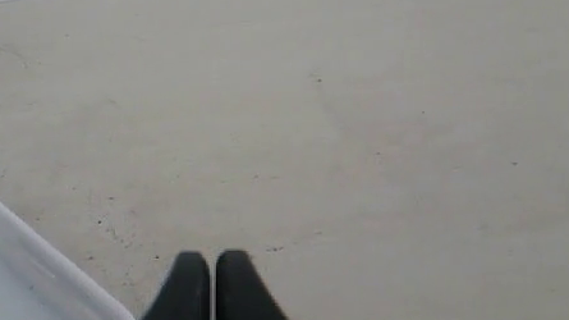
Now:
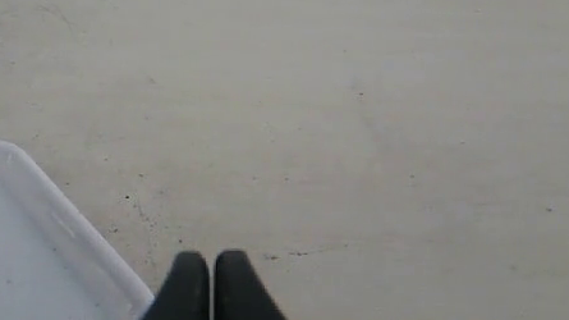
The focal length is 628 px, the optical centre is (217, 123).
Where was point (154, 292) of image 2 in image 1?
[134, 313]
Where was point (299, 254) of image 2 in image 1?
[275, 250]
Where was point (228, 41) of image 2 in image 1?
[183, 50]
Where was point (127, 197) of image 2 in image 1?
[99, 222]
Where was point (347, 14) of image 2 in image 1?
[297, 4]
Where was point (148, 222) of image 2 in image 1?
[122, 243]
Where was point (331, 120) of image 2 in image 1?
[293, 112]
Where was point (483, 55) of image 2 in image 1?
[435, 23]
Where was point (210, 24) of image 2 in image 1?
[164, 37]
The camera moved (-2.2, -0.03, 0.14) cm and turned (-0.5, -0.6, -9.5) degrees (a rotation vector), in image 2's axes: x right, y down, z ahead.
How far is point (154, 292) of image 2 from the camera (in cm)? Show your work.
Same point in image 1: (134, 313)
Lens distortion: small
Corrected for the turn = (134, 313) rotated by (0.5, 0.6, 9.5) degrees = (111, 291)
Parallax in x = 111 - 154 = -43 px
Pixels from centre = 111 - 217 = -106 px
Depth = (focal length · move right - pixels from centre · move ahead) / parallax = (628 · (-2.2) - (-106) · 0.14) / (-43) = (-1381.6 - (-14.84)) / (-43) = -1366.76 / (-43) = 31.8 cm
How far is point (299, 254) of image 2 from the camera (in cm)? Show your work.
Same point in image 1: (275, 250)
Lens distortion: small
Corrected for the turn = (275, 250) rotated by (0.5, 0.6, 9.5) degrees = (260, 253)
Parallax in x = 260 - 299 = -39 px
Pixels from centre = 260 - 217 = 43 px
Depth = (focal length · move right - pixels from centre · move ahead) / parallax = (628 · (-2.2) - 43 · 0.14) / (-39) = (-1381.6 - 6.02) / (-39) = -1387.62 / (-39) = 35.6 cm
